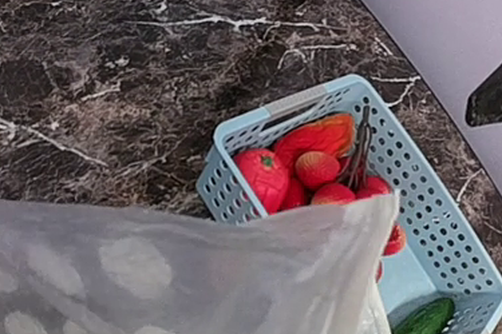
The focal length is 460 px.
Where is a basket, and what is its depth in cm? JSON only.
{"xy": [445, 261], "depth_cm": 44.8}
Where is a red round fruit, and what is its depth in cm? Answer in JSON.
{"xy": [263, 170], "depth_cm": 38.4}
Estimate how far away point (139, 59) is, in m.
0.483
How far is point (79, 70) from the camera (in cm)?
44.9
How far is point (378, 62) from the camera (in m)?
0.648
